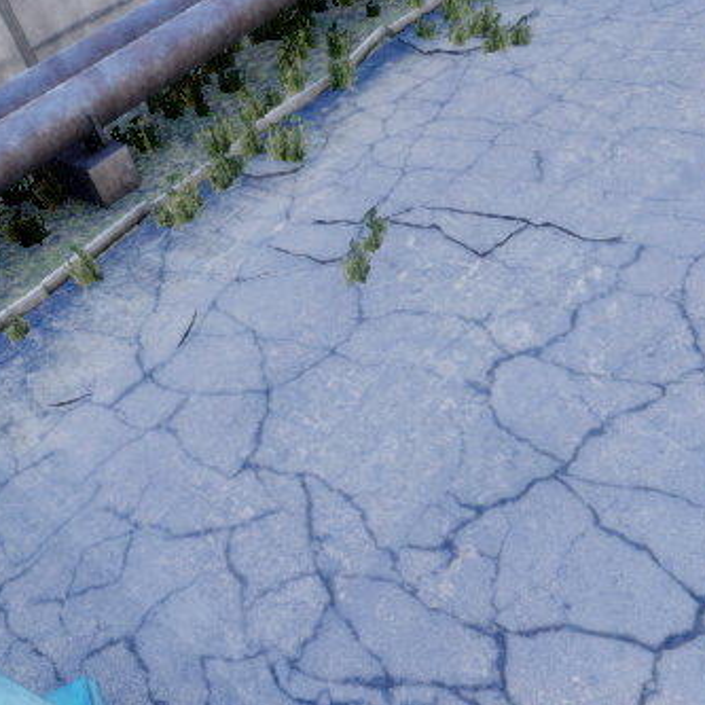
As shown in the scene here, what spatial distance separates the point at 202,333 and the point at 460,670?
135 inches

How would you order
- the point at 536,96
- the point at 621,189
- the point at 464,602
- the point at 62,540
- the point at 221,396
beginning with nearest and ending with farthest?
1. the point at 464,602
2. the point at 62,540
3. the point at 221,396
4. the point at 621,189
5. the point at 536,96

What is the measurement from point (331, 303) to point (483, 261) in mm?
1327

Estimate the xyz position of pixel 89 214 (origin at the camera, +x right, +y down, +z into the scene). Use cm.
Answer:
(-304, -157, 758)

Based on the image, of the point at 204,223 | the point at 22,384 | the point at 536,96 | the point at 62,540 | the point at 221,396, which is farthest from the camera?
the point at 536,96

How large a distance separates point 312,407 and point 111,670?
2167mm

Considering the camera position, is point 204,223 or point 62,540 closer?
point 62,540

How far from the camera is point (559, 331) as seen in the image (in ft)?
16.8

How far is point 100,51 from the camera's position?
792 cm

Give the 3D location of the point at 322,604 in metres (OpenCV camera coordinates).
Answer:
(-0.19, 1.47, 3.91)

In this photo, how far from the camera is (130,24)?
8179 mm

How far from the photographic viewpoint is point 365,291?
5.82 metres

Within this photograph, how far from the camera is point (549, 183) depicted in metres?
6.46

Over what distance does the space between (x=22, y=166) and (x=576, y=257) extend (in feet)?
17.6

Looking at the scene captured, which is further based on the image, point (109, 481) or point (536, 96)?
point (536, 96)

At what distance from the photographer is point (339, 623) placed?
3814 mm

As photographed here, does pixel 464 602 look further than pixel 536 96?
No

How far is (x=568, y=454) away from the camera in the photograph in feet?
14.4

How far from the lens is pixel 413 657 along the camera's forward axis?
3630 mm

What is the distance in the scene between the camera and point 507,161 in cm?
683

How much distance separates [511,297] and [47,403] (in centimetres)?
386

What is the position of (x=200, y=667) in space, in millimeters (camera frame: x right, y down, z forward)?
(-874, 1792, 3741)

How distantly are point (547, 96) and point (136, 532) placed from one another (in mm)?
6183
